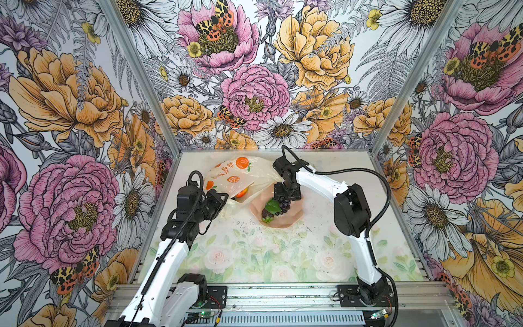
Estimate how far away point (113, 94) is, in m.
0.765
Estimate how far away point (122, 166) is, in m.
0.815
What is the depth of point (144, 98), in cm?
96.8
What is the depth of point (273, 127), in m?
1.167
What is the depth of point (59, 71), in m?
0.567
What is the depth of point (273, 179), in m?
0.951
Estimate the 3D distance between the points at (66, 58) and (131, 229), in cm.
62.4
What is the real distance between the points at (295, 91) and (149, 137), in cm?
74.3
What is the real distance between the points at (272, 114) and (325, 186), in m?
0.605
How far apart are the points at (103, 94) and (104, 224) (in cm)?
45.3
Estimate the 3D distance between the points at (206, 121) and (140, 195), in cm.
49.2
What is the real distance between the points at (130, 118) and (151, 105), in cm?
17.1
